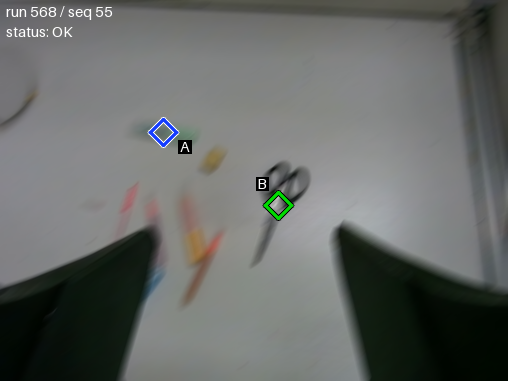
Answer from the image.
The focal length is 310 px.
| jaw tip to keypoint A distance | 41.7 centimetres |
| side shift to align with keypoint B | right by 4.1 centimetres |
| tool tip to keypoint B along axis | 20.9 centimetres |
